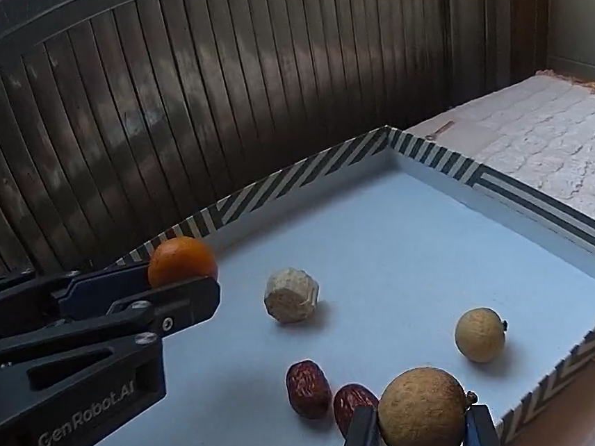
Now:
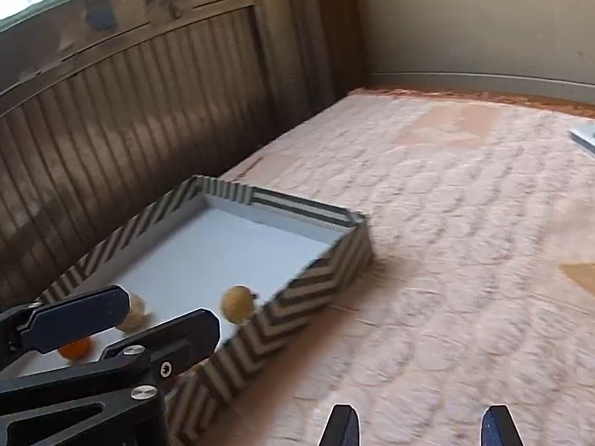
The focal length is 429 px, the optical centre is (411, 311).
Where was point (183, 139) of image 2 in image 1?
[347, 77]
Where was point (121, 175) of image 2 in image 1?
[269, 101]
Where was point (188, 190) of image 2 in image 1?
[373, 142]
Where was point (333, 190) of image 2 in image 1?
[561, 190]
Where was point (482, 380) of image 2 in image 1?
out of view
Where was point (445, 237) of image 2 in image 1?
out of view
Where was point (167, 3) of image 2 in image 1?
out of view
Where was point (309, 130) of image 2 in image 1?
[503, 104]
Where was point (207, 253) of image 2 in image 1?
[403, 233]
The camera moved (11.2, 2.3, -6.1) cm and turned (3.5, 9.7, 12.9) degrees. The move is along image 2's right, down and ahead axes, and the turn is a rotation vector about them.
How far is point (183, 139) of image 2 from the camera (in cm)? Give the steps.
Match in image 1: (347, 77)
Lens distortion: too large to triangulate
Depth by eye ≈ 50.5 cm
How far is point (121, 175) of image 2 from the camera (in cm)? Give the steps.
Match in image 1: (269, 101)
Lens distortion: too large to triangulate
Depth by eye ≈ 43.3 cm
